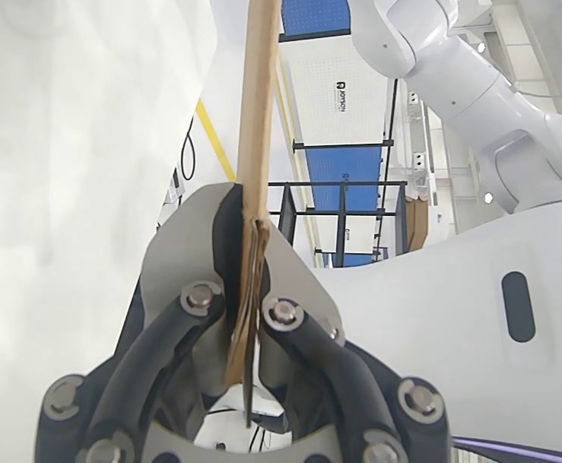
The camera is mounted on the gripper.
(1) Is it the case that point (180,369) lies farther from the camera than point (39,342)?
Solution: no
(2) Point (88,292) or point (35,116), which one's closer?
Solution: point (35,116)
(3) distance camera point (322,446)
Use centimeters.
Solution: about 6.5 cm
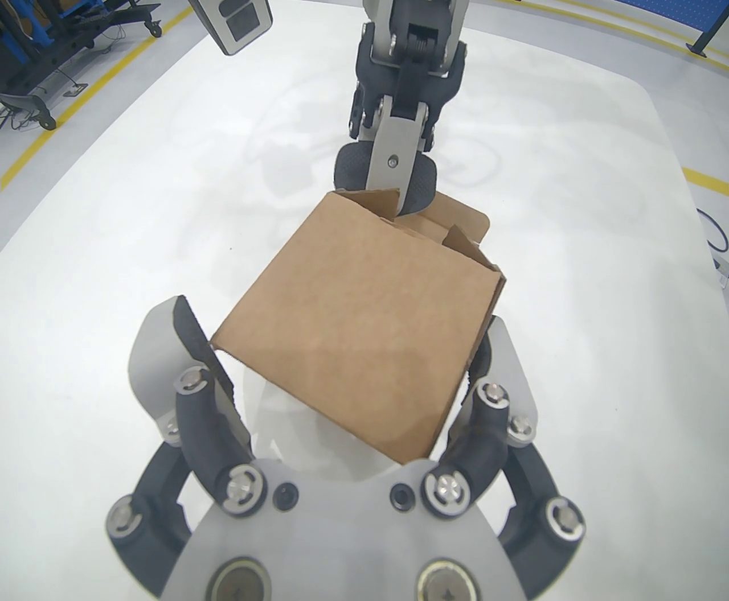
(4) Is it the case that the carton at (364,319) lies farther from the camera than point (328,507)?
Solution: yes
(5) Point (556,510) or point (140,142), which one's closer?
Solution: point (556,510)
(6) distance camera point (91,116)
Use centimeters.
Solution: about 125.2 cm
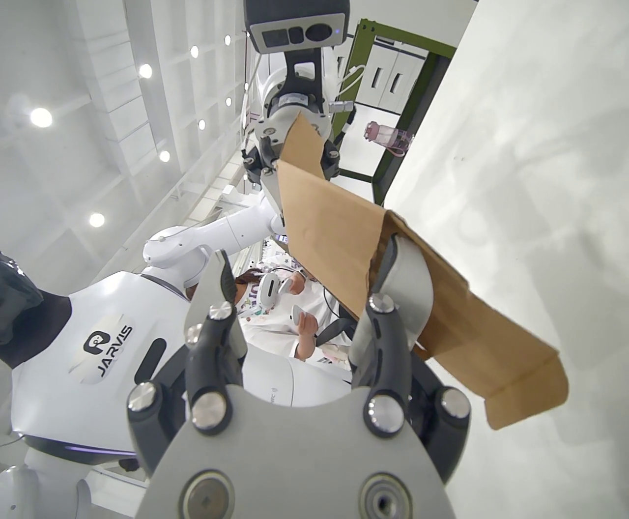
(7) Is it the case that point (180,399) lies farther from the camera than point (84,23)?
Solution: no
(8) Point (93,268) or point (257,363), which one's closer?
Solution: point (257,363)
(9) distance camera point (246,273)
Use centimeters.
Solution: about 109.3 cm
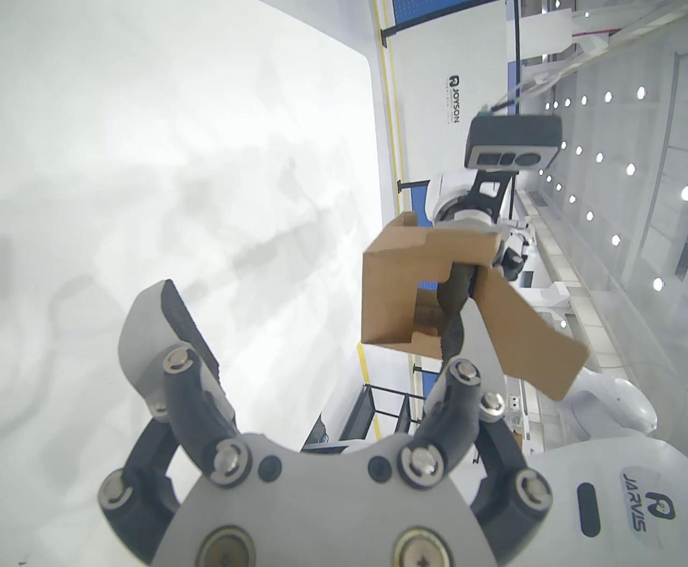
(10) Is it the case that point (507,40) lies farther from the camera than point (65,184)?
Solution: yes
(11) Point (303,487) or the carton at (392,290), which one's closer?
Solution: point (303,487)
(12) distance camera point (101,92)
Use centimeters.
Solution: about 15.4 cm
